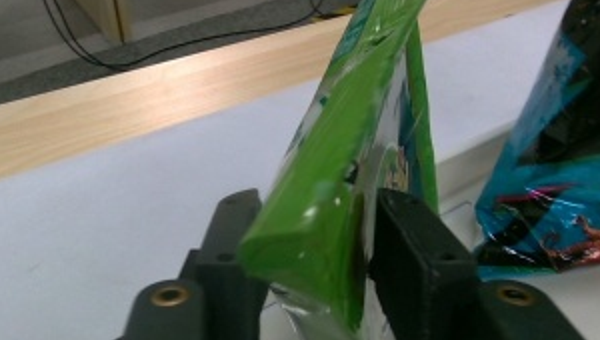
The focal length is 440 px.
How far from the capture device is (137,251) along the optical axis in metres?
0.195

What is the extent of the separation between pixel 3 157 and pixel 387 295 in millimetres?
242

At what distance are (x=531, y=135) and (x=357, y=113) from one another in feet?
0.449

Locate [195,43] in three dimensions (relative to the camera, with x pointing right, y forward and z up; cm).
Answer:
(-35.7, 148.0, 42.9)

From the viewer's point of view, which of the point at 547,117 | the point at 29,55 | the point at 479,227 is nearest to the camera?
the point at 547,117

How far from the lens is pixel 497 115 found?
0.300 metres

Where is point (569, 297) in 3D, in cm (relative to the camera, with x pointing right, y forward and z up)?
(12.8, 21.0, -6.1)

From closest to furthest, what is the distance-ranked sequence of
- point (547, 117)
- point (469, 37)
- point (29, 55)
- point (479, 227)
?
point (547, 117) < point (479, 227) < point (469, 37) < point (29, 55)

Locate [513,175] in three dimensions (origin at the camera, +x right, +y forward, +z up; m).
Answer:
(0.093, 0.195, -0.002)

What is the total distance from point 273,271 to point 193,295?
1.3 cm

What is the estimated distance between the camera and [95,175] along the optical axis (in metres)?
0.220

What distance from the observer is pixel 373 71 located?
84mm

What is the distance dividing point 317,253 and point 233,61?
285mm

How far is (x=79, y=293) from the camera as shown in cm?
17.8

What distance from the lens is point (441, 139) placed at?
0.277m

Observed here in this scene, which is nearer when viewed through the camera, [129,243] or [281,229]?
[281,229]

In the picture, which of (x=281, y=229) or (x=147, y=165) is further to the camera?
(x=147, y=165)

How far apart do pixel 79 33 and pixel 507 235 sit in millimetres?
1538

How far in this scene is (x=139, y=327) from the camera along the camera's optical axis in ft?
0.198

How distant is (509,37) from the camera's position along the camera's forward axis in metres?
0.370

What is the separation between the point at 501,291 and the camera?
0.072 meters

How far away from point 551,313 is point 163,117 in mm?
251
